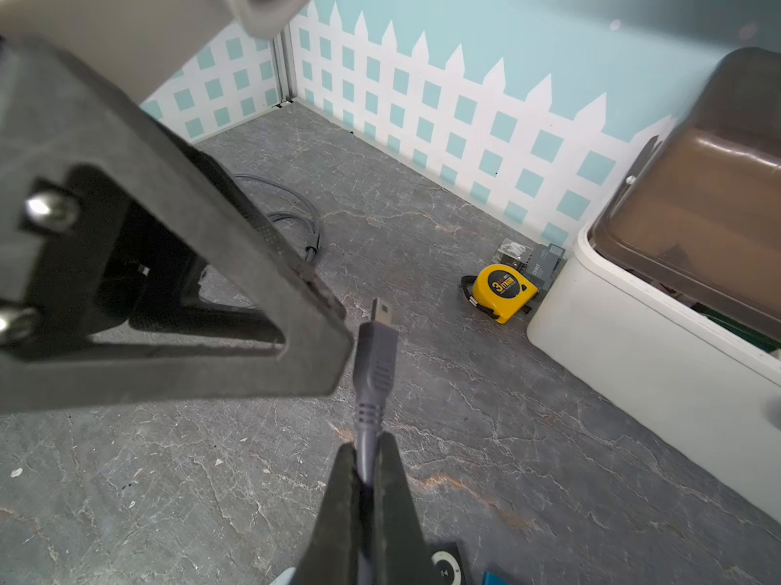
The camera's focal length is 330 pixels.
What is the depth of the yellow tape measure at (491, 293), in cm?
37.4
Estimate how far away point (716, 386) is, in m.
0.219
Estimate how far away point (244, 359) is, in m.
0.074
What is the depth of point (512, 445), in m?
0.287
